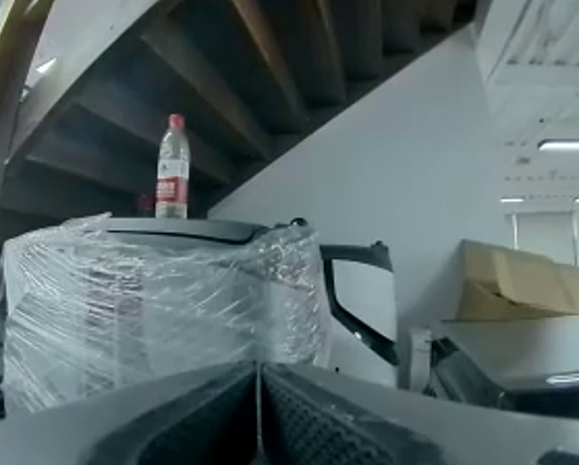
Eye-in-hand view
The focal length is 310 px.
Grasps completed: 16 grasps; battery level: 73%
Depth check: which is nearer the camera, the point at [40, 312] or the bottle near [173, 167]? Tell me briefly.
The point at [40, 312] is nearer.

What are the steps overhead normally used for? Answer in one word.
Climbing

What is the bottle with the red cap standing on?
The plastic-wrapped object

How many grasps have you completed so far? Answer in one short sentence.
I have completed 16 grasps so far.

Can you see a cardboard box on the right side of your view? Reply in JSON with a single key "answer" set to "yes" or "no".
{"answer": "yes"}

